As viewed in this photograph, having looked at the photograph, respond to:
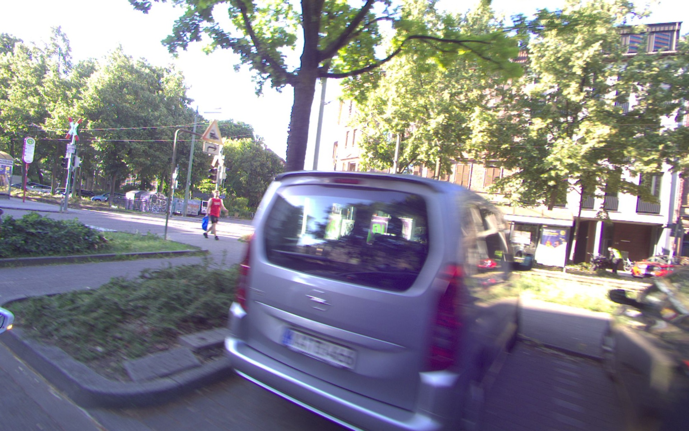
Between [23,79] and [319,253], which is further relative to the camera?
[23,79]

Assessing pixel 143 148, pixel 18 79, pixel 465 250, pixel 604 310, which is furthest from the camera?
pixel 18 79

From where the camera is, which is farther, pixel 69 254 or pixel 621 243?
pixel 621 243

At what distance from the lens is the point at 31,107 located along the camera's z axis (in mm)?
35404

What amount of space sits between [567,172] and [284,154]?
15.4 metres

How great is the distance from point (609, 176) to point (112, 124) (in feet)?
126

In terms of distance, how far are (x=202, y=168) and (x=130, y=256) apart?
35.6 metres

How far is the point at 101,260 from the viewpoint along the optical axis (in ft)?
23.5

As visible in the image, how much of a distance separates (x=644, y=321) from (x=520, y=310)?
4.59ft

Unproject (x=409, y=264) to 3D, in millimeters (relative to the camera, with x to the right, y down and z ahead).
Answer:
(358, 215, 1991)

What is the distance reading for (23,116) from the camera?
35306 millimetres

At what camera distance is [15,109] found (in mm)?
35613

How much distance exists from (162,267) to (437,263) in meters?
6.86

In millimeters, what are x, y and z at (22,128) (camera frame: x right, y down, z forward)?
(-34218, -9789, 37385)

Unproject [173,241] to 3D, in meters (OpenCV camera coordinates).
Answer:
(-5.56, 0.50, 11.44)

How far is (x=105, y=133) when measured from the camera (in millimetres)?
32263

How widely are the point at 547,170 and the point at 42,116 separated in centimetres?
4527

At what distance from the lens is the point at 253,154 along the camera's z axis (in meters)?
62.0

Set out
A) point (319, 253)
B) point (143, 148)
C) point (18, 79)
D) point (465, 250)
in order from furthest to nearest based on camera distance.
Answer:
point (18, 79) > point (143, 148) > point (319, 253) > point (465, 250)

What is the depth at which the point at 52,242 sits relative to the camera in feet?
22.4

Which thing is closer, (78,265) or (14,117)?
(78,265)

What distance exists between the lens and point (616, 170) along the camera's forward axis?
18797 mm

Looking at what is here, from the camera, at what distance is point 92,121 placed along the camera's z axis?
34.2 metres
